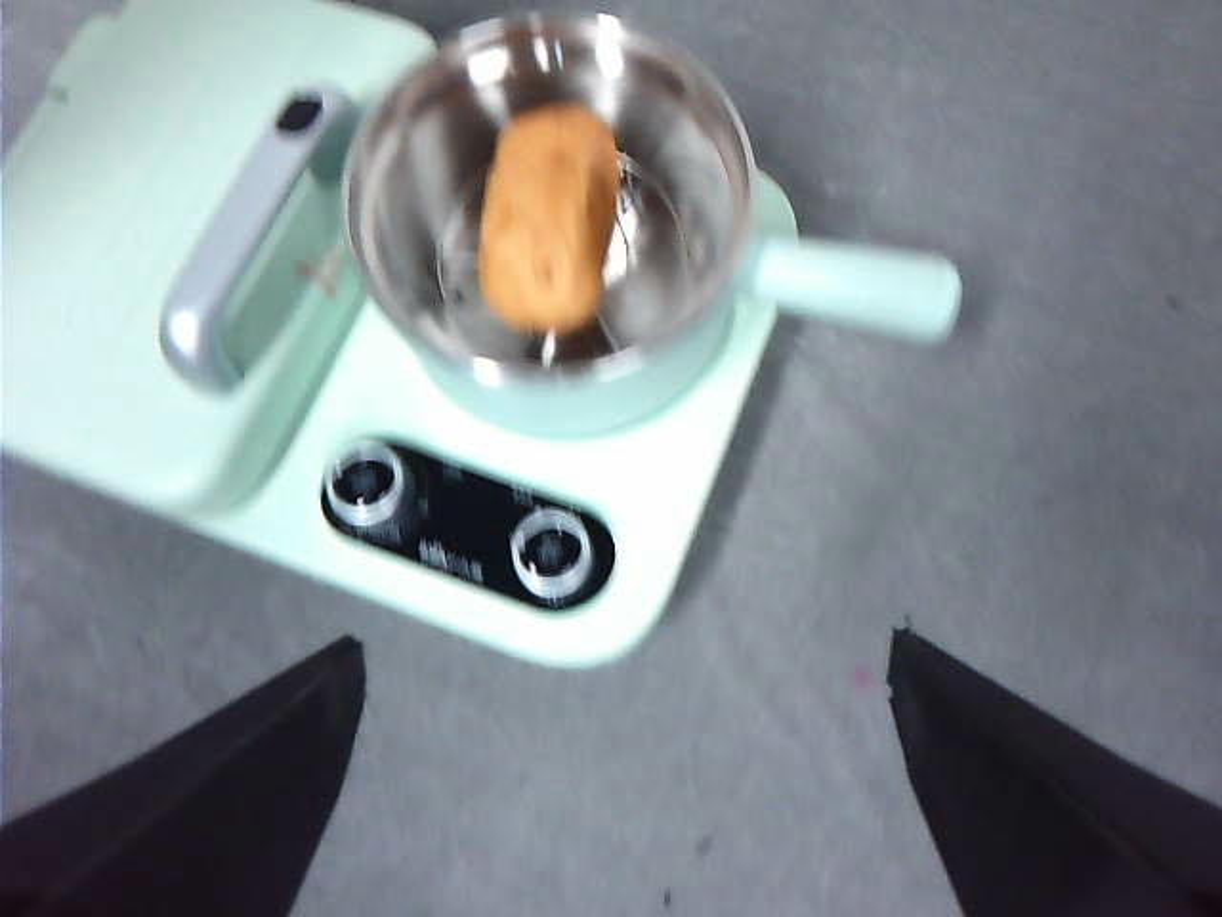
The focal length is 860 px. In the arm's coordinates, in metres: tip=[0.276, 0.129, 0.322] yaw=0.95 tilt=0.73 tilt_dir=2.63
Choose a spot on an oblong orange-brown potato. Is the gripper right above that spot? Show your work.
Oblong orange-brown potato: at (554, 176)
Going straight down, the gripper lands at: (683, 741)
Offset right in the picture ≈ -0.040 m
Offset up in the picture ≈ 0.192 m
Picture right, in the arm's axes = (cos(yaw), sin(yaw)) = (cos(0.95), sin(0.95)) = (0.582, 0.813)
Picture up, in the arm's axes = (-sin(yaw), cos(yaw)) = (-0.813, 0.582)
Move = offset right * picture right + offset up * picture up = -0.040 * (0.582, 0.813) + 0.192 * (-0.813, 0.582) = (-0.179, 0.079) m
Target = tip + move = (0.276, 0.129) + (-0.179, 0.079) = (0.097, 0.208) m
Length of the move = sqrt((-0.179)^2 + 0.079^2) = 0.196 m
Lined up (within 0.02 m)? 0.196 >= 0.02, so no
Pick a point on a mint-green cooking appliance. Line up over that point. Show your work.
Mint-green cooking appliance: at (201, 352)
Going straight down, the gripper lands at: (683, 741)
Offset right in the picture ≈ -0.182 m
Offset up in the picture ≈ 0.139 m
Picture right, in the arm's axes = (cos(yaw), sin(yaw)) = (cos(0.95), sin(0.95)) = (0.582, 0.813)
Picture up, in the arm's axes = (-sin(yaw), cos(yaw)) = (-0.813, 0.582)
Move = offset right * picture right + offset up * picture up = -0.182 * (0.582, 0.813) + 0.139 * (-0.813, 0.582) = (-0.219, -0.067) m
Target = tip + move = (0.276, 0.129) + (-0.219, -0.067) = (0.057, 0.062) m
Length of the move = sqrt((-0.219)^2 + (-0.067)^2) = 0.229 m
Already lined up (within 0.02 m)? 0.229 >= 0.02, so no
